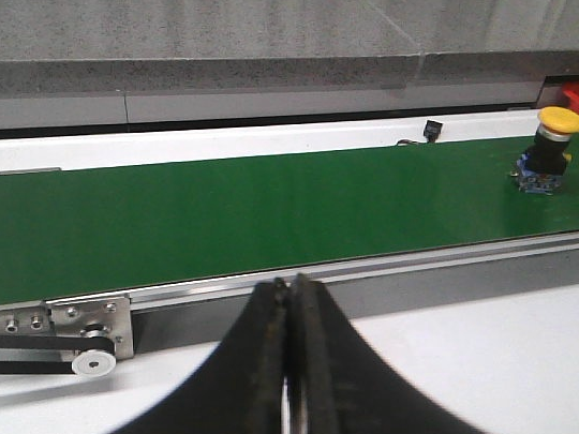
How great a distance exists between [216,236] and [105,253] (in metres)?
0.08

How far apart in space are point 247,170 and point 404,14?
1.491 ft

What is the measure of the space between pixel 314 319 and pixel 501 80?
2.379 feet

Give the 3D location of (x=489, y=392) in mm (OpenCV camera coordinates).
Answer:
(151, 132, 406)

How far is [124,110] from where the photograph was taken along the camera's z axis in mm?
635

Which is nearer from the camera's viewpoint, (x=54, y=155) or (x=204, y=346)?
(x=204, y=346)

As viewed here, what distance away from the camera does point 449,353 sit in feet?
1.41

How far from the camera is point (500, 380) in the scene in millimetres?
415

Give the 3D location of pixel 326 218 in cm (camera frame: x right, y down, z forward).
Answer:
(3.1, 0.1, 43.9)

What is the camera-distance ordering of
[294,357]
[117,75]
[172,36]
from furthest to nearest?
1. [172,36]
2. [117,75]
3. [294,357]

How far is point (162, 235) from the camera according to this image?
407 millimetres

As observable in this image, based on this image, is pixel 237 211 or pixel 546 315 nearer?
pixel 237 211

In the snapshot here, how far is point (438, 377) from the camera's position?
1.354 feet

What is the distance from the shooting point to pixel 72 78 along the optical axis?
1.911 feet

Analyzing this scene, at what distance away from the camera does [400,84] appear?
0.69 m

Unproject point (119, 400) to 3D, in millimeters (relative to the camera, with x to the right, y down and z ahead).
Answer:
(-119, 128, 377)

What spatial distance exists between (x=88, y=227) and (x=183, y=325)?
0.11m

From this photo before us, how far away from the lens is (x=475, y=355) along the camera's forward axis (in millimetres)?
431

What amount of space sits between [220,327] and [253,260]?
0.243ft

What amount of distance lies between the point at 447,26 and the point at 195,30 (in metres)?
0.36

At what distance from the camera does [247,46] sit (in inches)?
25.19

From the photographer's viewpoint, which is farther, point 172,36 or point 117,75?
point 172,36

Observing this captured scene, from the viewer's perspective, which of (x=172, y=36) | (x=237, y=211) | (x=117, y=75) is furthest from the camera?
(x=172, y=36)
